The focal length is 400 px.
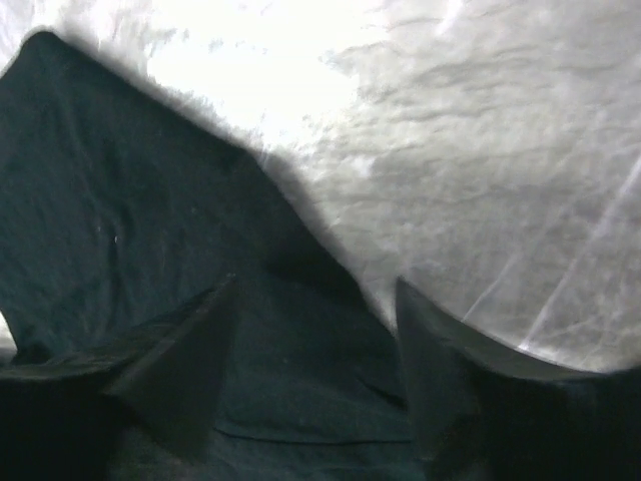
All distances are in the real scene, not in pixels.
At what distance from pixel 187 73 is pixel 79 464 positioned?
4.89 inches

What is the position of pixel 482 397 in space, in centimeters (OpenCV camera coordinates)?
(2.5, 2.5, 6.3)

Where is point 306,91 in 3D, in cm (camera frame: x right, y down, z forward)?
(-0.7, -4.9, 13.1)

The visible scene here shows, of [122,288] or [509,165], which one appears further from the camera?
[122,288]

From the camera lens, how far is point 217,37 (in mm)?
133

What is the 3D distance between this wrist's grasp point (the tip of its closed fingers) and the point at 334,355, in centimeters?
3.6

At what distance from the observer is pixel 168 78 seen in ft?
0.470

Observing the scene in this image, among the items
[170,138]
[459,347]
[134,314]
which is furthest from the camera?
[134,314]

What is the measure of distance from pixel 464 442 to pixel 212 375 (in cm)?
7.5

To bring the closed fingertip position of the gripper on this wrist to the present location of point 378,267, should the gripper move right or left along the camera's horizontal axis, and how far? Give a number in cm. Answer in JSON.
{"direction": "right", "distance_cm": 2.4}

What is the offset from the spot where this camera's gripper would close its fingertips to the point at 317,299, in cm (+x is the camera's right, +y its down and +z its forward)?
(0.1, 0.6, 1.0)

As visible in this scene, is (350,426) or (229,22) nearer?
(229,22)

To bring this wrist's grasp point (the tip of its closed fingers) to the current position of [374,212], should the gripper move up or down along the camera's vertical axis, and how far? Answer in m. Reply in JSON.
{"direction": "up", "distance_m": 0.028}

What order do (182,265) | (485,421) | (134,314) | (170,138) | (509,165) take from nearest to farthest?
(485,421) → (509,165) → (170,138) → (182,265) → (134,314)

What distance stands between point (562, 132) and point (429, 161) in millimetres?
39

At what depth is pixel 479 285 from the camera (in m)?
0.140

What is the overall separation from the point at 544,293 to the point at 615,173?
4.4 cm

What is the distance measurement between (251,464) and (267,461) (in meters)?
0.012

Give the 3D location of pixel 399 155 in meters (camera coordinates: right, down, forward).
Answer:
(0.023, -0.027, 0.131)

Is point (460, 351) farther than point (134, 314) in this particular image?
No

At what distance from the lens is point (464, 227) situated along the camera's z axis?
0.439ft

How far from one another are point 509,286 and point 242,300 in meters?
0.106

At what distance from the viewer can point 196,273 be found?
0.563 ft

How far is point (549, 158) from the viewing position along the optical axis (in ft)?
0.390

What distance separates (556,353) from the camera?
0.141 m

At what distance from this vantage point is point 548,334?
0.139 metres

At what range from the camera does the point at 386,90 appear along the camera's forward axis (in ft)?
0.408
